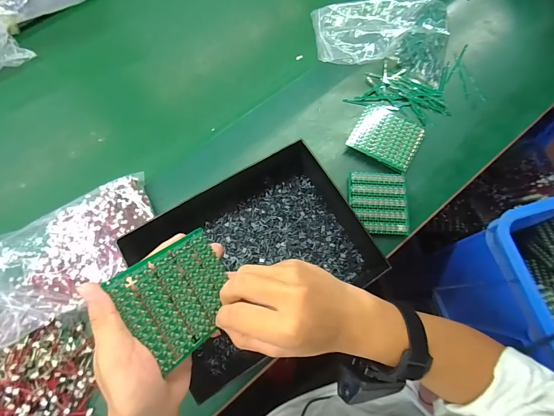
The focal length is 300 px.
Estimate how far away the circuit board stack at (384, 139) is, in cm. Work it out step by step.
Edges: (356, 121), (416, 152)
Actual span ≈ 10.1 cm
Span in pixels = √((416 - 356)² + (152 - 121)²) = 68 px
Distance = focal length · actual span / span in pixels = 300 · 10.1 / 68 = 44.6 cm
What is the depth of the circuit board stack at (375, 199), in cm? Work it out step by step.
Edges: (378, 173), (378, 234)
Actual span ≈ 8.6 cm
Span in pixels = 234 - 173 = 61 px
Distance = focal length · actual span / span in pixels = 300 · 8.6 / 61 = 42.3 cm
